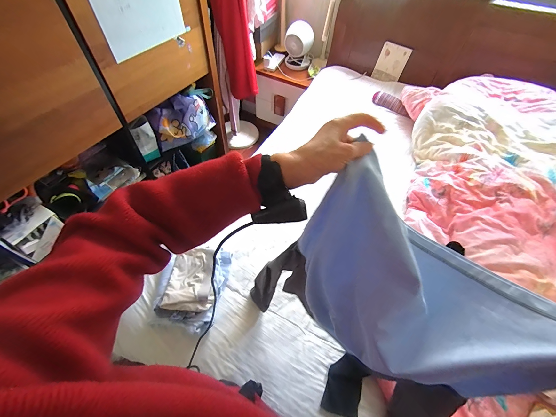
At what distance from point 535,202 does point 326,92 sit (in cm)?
126.0

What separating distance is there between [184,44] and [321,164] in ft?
4.43

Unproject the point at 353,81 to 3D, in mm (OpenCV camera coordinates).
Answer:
(534, -891, 1721)

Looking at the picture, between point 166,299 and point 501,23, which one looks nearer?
point 166,299

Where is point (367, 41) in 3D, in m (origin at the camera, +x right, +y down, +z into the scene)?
(0.630, -1.177, 1.720)

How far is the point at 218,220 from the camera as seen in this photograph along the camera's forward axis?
0.31 meters

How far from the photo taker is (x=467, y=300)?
356 millimetres

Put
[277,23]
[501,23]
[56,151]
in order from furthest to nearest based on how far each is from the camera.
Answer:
1. [277,23]
2. [501,23]
3. [56,151]

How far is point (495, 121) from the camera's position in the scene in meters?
1.15

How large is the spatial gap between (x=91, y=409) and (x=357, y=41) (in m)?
2.20

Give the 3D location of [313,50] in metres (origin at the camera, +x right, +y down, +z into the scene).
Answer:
(0.311, -1.369, 2.114)

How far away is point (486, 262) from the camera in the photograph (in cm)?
80.1

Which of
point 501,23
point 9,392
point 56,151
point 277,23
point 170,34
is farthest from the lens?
point 277,23

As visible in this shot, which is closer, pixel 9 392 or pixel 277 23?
pixel 9 392

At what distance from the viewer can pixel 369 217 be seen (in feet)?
1.19

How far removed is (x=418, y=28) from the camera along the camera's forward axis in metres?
1.54

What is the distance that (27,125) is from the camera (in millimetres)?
825

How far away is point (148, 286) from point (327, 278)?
28.39 inches

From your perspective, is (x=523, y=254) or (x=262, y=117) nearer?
(x=523, y=254)

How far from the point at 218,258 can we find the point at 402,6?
6.028ft

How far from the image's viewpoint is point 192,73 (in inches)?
52.41

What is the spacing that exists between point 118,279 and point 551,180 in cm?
144.5

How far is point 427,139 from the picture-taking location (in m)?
1.28
